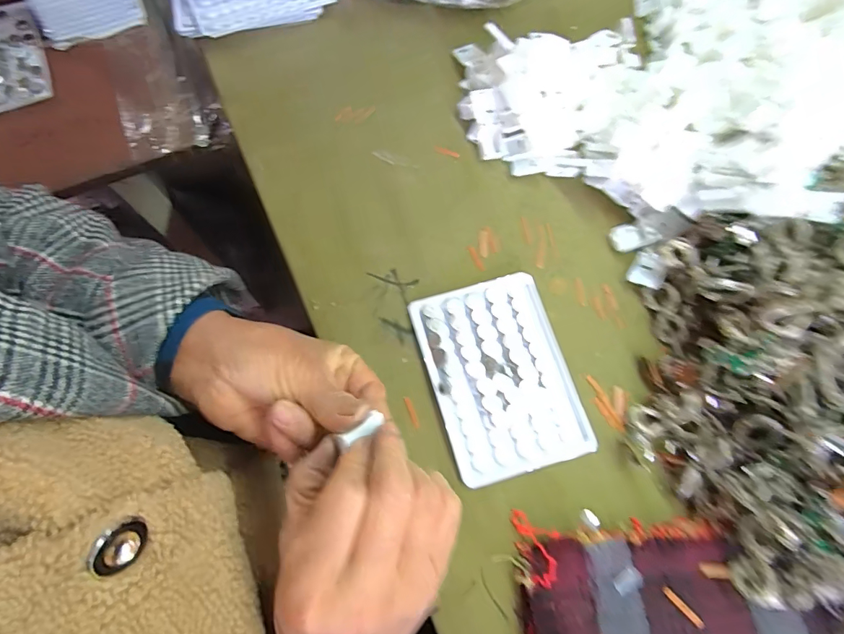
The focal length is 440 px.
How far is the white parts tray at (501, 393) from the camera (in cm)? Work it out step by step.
Endpoints: (473, 285), (532, 473)
Real size ≈ 13.8 cm
Size in pixels = sqrt((532 - 473)^2 + (473 - 285)^2) = 197 px
Depth = focal length * real size / size in pixels = 440 * 13.8 / 197 = 30.8 cm
